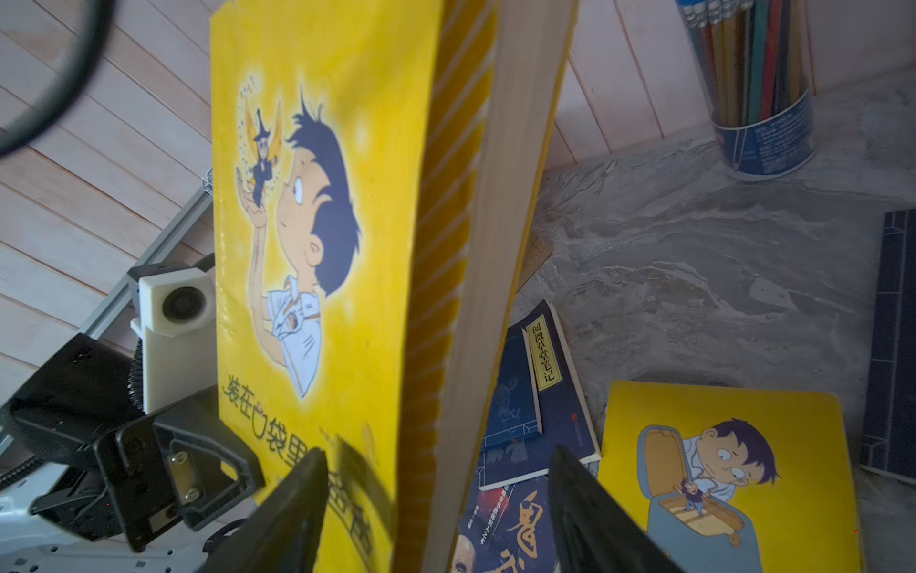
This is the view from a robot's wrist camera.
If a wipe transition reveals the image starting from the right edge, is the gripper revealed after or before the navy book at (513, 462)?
after

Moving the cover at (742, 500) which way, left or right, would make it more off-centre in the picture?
right

